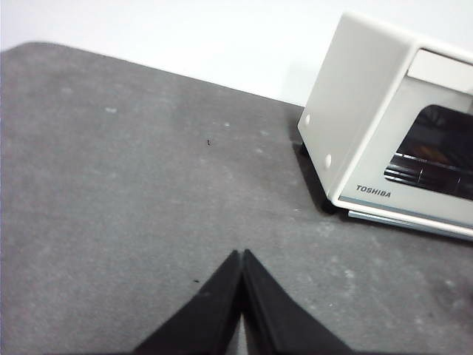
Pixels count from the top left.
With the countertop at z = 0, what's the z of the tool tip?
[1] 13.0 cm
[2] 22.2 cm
1
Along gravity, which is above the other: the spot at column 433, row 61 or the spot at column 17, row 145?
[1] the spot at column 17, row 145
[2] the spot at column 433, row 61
2
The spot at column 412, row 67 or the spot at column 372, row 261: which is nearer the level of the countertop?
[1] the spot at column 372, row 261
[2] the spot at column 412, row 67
1
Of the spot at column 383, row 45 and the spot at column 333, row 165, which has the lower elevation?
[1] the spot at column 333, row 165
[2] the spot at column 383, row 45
1
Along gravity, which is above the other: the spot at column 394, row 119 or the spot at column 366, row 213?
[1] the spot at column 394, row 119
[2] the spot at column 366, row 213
1
